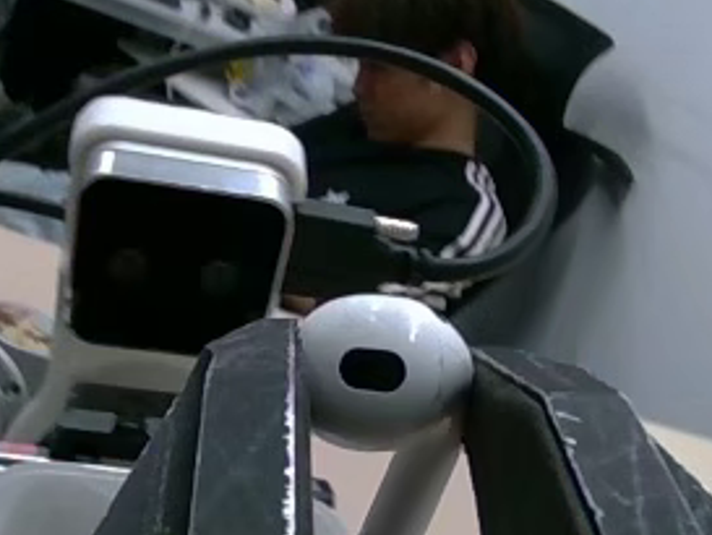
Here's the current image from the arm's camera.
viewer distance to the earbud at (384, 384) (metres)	0.099
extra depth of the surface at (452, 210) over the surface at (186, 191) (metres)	1.013
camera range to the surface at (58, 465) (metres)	0.185
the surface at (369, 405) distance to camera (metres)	0.098
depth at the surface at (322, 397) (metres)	0.098
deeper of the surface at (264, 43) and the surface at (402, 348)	surface at (264, 43)
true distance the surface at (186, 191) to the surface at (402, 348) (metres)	0.099
